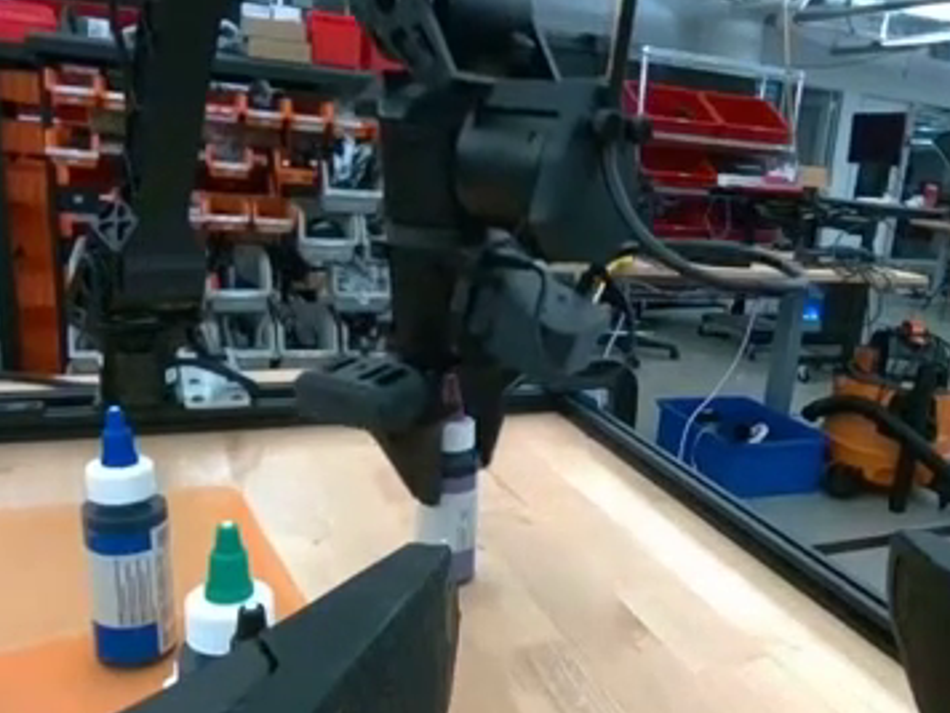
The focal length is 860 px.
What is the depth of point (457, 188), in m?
0.386
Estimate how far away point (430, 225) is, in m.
0.403
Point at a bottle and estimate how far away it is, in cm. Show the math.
Pixel: (124, 516)
Edge pixels: (116, 406), (137, 667)
Span in the image = √((137 − 116)² + (667 − 406)²) = 262 px
Real span ≈ 12.0 cm
Distance = focal length × real span ÷ span in the image = 860 × 12.0 ÷ 262 = 39.4 cm
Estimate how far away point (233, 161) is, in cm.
208.0
